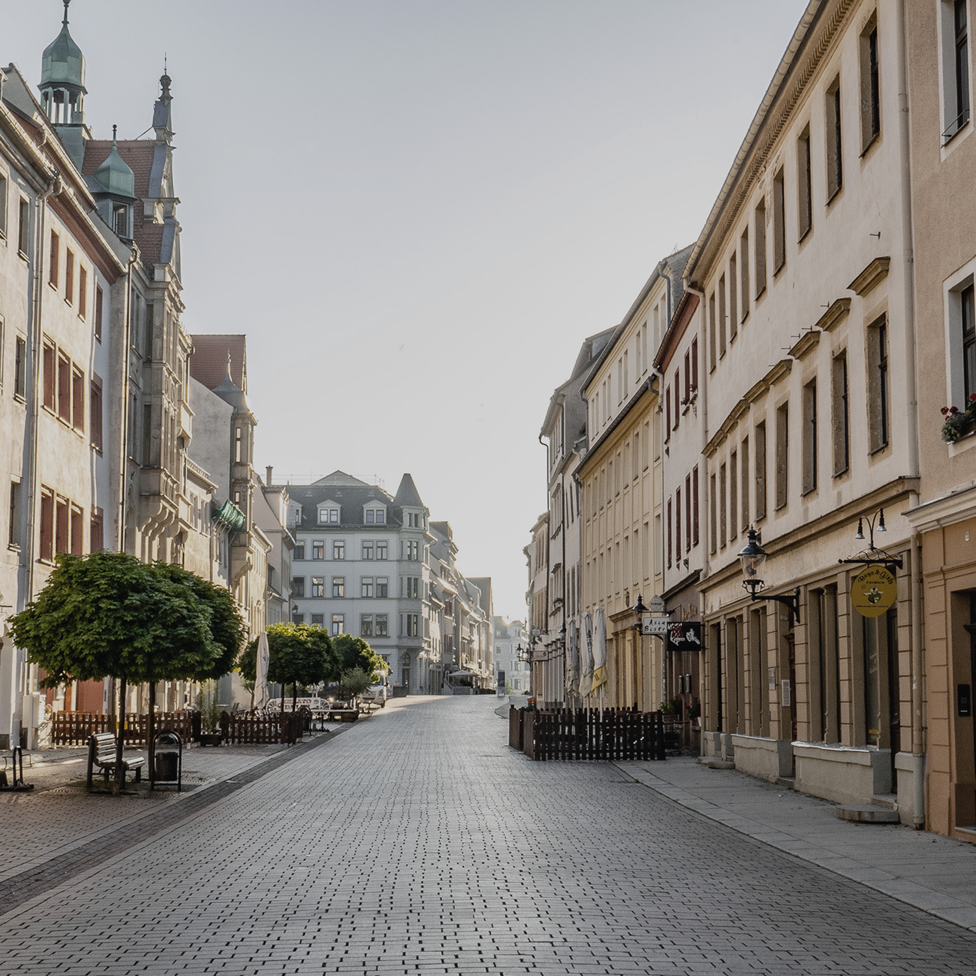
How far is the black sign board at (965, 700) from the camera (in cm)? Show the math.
Edges: (964, 683), (964, 716)
Real size ≈ 33.9 cm
Size in the image = 716 - 683 = 33 px
Focal length ≈ 1470 px
Depth = focal length · real size / size in the image = 1470 · 33.9 / 33 = 1510.1 cm
